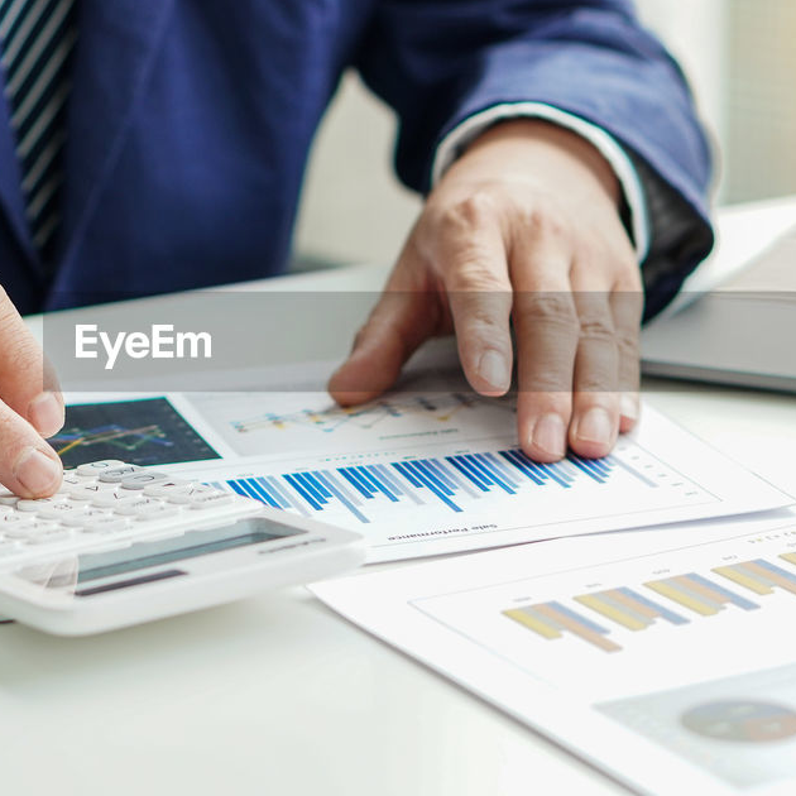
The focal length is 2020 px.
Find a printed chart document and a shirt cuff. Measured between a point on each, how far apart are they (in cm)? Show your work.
Printed chart document: at (326, 474), depth ≈ 55.5 cm
Shirt cuff: at (572, 124), depth ≈ 72.4 cm
Offset in the image plane ≈ 14.6 cm
Depth offset = 72.4 - 55.5 = 16.9 cm
Total distance = √(offset in the image plane² + depth offset²) = √(14.6² + 16.9²) = 22.3 cm
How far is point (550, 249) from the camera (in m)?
0.640
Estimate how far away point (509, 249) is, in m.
0.642
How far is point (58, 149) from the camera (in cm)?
83.0
